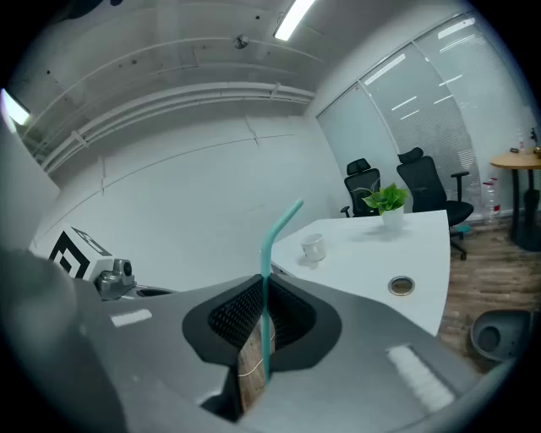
Identify the one closer to the camera: the point at <305, 265> or the teal straw seen at <265, 279>. Use a full sentence.
Of the point at <305, 265> and the teal straw seen at <265, 279>, nearest the camera position is the teal straw seen at <265, 279>.
What's the camera depth reading for the point at <207, 264>? Report lengths in metres. Use a full sentence.
The point at <207, 264> has a depth from the camera of 1.57 m.
What depth would a depth sensor at the camera report for the point at <302, 222>? Report lengths in metres. Use a full sentence.
From the lens, the point at <302, 222> is about 2.11 m away.
How far does the camera sit from the point at <234, 266>? Report lengths in metres. Use a full sentence.
Seen from the camera, the point at <234, 266> lies at a depth of 1.70 m.
From the point at <243, 266>, how far is the teal straw seen at <265, 279>? Report lengths in metres. Use a full sentence.
The straight-line distance between the point at <243, 266> and the teal straw seen at <265, 279> is 1.83 m.
Work out which of the point at <343, 162> and the point at <243, 266> is closer to the camera. Use a full sentence.
Between the point at <343, 162> and the point at <243, 266>, the lens is nearest to the point at <243, 266>.
Say the depth of the point at <276, 139>. Report lengths in metres. Use a full sentence.
By my estimate, the point at <276, 139> is 2.09 m from the camera.
